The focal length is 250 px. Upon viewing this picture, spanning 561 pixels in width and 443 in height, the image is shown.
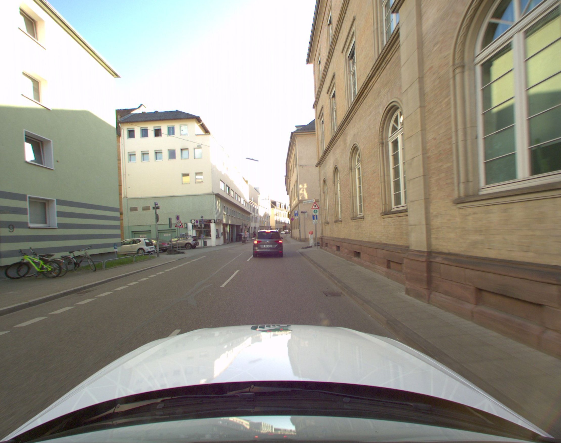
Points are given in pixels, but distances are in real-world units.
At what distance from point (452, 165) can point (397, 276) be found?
2.96 meters

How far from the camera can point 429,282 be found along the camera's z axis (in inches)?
181

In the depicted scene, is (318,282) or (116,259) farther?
(116,259)

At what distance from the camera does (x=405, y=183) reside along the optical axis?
17.4 ft

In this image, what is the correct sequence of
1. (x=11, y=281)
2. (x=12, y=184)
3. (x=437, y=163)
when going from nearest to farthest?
(x=437, y=163)
(x=11, y=281)
(x=12, y=184)

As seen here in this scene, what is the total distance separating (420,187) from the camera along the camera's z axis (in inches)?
190

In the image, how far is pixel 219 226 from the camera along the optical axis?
3294 cm

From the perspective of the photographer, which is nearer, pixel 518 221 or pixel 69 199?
pixel 518 221

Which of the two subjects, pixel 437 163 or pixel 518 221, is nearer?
pixel 518 221

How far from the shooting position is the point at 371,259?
26.7 feet

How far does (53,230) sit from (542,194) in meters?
15.7

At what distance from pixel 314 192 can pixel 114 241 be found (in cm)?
2133

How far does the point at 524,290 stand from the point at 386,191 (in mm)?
4670

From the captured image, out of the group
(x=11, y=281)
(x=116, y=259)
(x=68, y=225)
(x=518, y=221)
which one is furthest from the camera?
(x=116, y=259)

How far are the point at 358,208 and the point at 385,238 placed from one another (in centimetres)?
322

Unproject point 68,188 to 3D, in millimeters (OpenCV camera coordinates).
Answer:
(-10688, -1633, 11856)

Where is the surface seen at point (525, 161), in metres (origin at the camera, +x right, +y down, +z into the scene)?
(3.07, -0.73, 3.30)

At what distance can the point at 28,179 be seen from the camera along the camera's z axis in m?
9.90

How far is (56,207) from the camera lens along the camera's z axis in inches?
437

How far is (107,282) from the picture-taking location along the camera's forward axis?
866cm

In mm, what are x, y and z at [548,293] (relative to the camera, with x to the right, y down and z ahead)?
(2845, 762, 2749)

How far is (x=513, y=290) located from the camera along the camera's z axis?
10.2 feet

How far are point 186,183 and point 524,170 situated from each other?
30.4m
